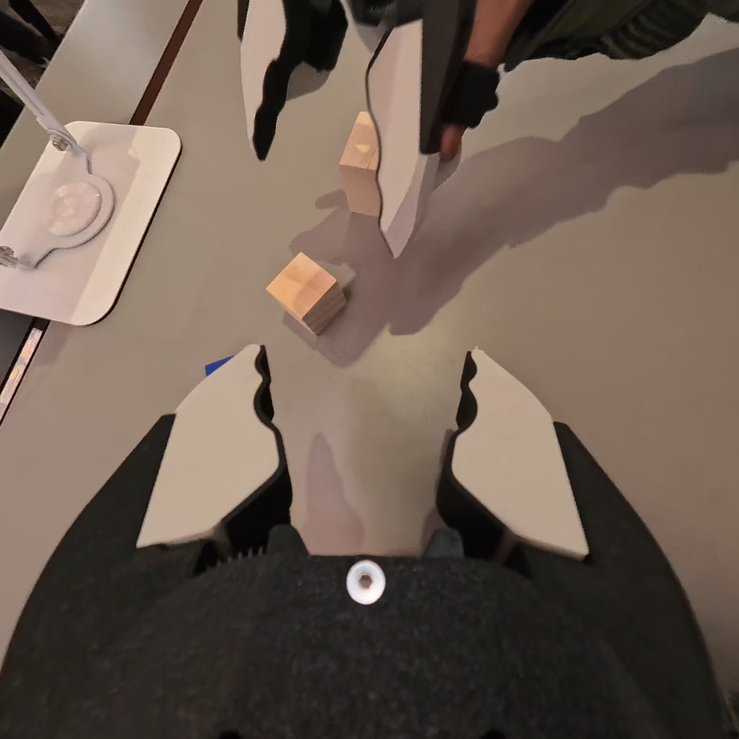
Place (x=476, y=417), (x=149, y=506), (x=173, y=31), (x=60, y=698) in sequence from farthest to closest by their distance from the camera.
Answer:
(x=173, y=31) → (x=476, y=417) → (x=149, y=506) → (x=60, y=698)

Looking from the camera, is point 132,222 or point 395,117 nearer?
point 395,117

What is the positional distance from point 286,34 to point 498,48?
9.7cm

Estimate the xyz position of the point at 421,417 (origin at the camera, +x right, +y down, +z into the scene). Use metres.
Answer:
(0.039, 0.036, 0.231)

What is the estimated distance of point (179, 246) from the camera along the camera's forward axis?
29.6 cm

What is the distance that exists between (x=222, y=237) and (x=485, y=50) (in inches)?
9.70

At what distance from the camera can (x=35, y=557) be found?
24.4cm

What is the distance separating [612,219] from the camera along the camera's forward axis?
0.809ft

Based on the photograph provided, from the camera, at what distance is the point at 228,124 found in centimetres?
32.4

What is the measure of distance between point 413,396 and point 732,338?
0.734ft

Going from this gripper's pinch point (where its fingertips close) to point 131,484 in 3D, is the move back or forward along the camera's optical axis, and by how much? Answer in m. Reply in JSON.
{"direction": "back", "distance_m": 0.076}

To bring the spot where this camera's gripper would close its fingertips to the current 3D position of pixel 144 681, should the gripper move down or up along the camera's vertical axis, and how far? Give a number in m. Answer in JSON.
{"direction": "down", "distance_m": 0.050}

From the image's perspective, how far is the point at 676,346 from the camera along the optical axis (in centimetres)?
21.9

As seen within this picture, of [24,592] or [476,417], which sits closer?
[476,417]

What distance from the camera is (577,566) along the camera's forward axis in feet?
0.184

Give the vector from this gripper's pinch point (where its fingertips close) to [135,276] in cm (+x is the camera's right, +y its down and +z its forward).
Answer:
(-22.2, -7.8, 15.1)

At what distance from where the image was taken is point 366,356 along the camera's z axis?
24.8 centimetres

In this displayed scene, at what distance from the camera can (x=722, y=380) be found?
0.211m

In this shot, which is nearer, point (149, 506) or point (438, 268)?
point (149, 506)

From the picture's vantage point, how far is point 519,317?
23.9cm

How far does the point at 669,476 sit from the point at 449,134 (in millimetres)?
248

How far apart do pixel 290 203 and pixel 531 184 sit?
21.4cm

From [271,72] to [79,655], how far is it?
23.1 centimetres

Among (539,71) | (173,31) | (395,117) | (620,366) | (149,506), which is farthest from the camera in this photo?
(173,31)

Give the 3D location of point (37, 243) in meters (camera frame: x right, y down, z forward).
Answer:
(-0.331, -0.126, 0.310)

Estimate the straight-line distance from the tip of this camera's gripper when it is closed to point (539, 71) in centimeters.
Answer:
34.2

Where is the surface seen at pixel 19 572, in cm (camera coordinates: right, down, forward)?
(-27.5, 16.0, 24.3)
